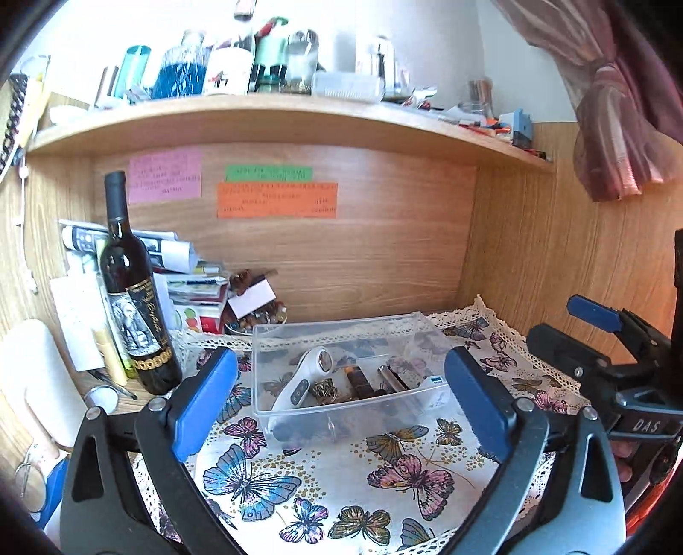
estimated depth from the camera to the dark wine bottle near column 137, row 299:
22.9 cm
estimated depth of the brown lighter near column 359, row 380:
33.1 cm
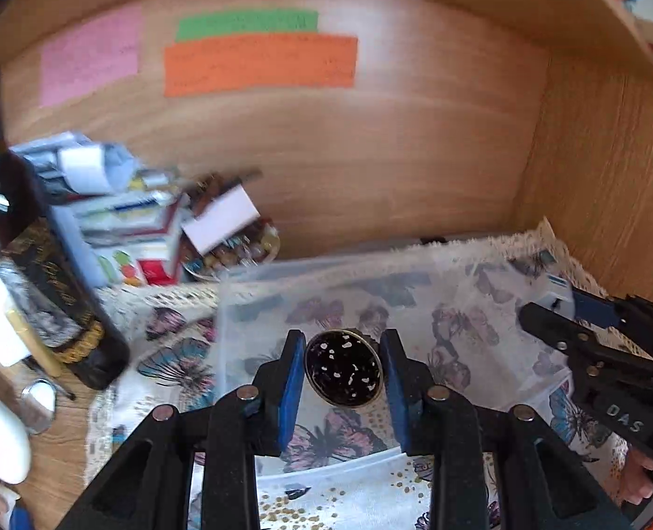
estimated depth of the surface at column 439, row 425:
6.6 cm
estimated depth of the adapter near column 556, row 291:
14.5 cm
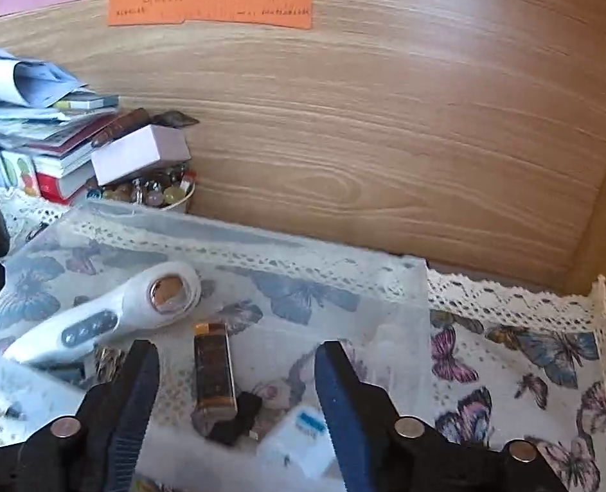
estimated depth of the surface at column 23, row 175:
30.3 cm
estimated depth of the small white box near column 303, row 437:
17.4 cm
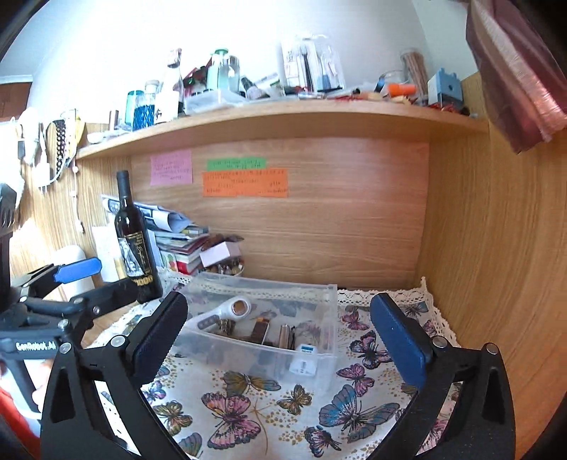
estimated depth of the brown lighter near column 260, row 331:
32.9 cm
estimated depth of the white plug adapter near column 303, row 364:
21.9 cm
